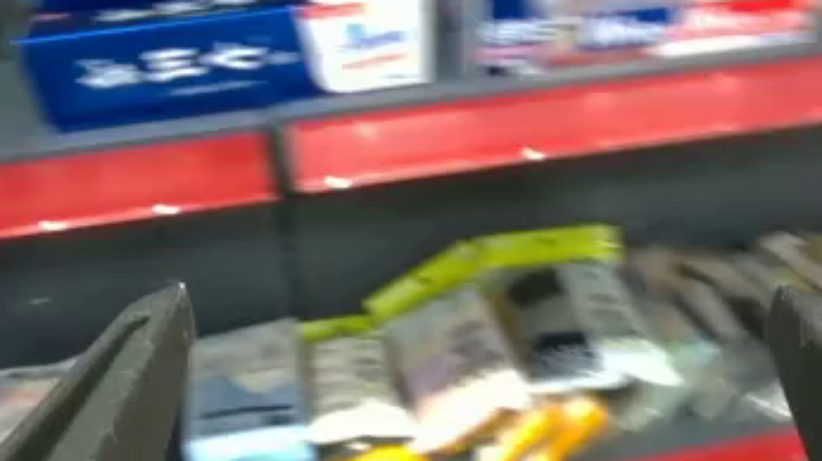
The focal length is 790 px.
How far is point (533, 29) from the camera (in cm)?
46.7
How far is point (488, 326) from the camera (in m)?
0.819
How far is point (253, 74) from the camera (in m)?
0.453
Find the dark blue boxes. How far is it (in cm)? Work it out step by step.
Pixel: (229, 51)
Edge pixels: (23, 57), (431, 11)
Apparent size = sqrt((431 - 23)^2 + (57 - 11)^2) = 411 px
Real size: about 22.6 cm
Depth = focal length * real size / apparent size = 790 * 22.6 / 411 = 43.4 cm
